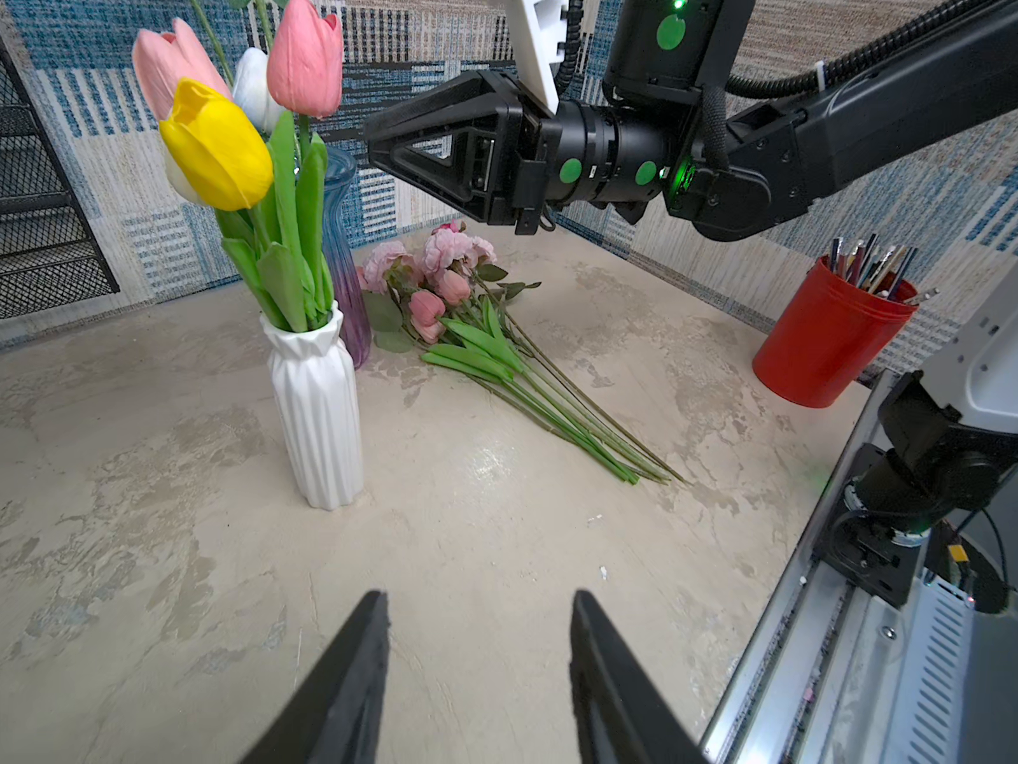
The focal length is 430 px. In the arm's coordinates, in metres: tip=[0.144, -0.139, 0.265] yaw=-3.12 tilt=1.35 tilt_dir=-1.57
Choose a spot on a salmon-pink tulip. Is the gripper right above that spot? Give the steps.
Salmon-pink tulip: pixel (305, 54)
Spot straight below the gripper: below the image
Gap right in the image ≈ -0.089 m
Gap up in the image ≈ 0.202 m
Image right, in the arm's axes = (cos(yaw), sin(yaw)) = (cos(-3.12), sin(-3.12)) = (-1.000, -0.022)
Image up, in the arm's axes = (-sin(yaw), cos(yaw)) = (0.022, -1.000)
Move = gap right * image right + gap up * image up = -0.089 * (-1.000, -0.022) + 0.202 * (0.022, -1.000) = (0.093, -0.200) m
New position = tip + move = (0.144, -0.139) + (0.093, -0.200) = (0.237, -0.339) m
Length of the move = sqrt(0.093^2 + (-0.200)^2) = 0.221 m
Lined up (within 0.02 m)? 0.221 >= 0.02, so no
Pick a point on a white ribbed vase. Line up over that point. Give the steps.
White ribbed vase: pixel (309, 359)
Spot straight below the gripper: below the image
Gap right in the image ≈ -0.109 m
Gap up in the image ≈ 0.186 m
Image right, in the arm's axes = (cos(yaw), sin(yaw)) = (cos(-3.12), sin(-3.12)) = (-1.000, -0.022)
Image up, in the arm's axes = (-sin(yaw), cos(yaw)) = (0.022, -1.000)
Move = gap right * image right + gap up * image up = -0.109 * (-1.000, -0.022) + 0.186 * (0.022, -1.000) = (0.113, -0.184) m
New position = tip + move = (0.144, -0.139) + (0.113, -0.184) = (0.257, -0.323) m
Length of the move = sqrt(0.113^2 + (-0.184)^2) = 0.216 m
Lined up before the move (within 0.02 m)? 0.216 >= 0.02, so no
